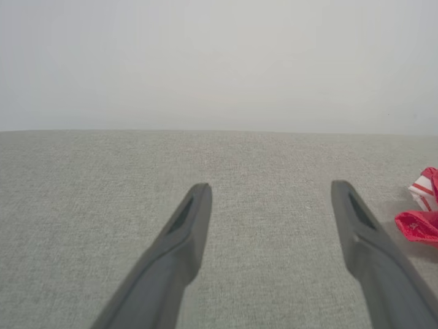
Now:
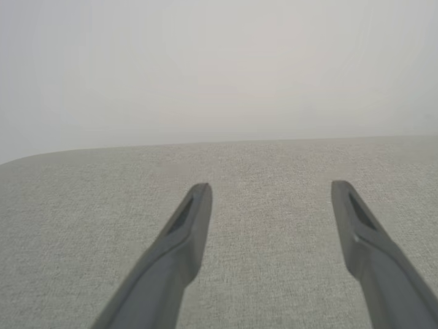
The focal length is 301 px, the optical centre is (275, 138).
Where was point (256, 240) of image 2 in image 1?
[219, 251]
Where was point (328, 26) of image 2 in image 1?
[318, 12]
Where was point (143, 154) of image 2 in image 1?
[101, 140]
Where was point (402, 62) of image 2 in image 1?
[393, 57]
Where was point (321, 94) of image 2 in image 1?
[306, 85]
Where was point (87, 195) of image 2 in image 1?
[25, 185]
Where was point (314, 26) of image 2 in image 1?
[303, 10]
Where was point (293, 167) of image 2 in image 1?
[270, 164]
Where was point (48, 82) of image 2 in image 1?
[1, 52]
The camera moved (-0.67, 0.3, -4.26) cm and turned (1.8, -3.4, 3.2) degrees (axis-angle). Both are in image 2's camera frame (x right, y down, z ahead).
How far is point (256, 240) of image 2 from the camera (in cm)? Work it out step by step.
Same point in image 1: (219, 251)
Lens distortion: small
With the camera's turn undone = (219, 251) rotated by (-1.8, 3.4, -3.2) degrees = (243, 263)
Disparity in y = 263 - 240 = 23 px
Pixels from centre = 263 - 138 = 125 px
Depth = (focal length × move down - pixels from centre × move ahead) / disparity = (301 × 0.3 - 125 × (-4.26)) / 23 = (90.3 - (-532.5)) / 23 = 622.8 / 23 = 27.1 cm
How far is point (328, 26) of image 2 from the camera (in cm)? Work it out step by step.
Same point in image 1: (318, 12)
Lens distortion: small
With the camera's turn undone = (318, 12) rotated by (-1.8, 3.4, -3.2) degrees = (329, 19)
Disparity in y = 19 - 26 = -7 px, too small to triangulate
Estimated depth ≈ 59.0 cm
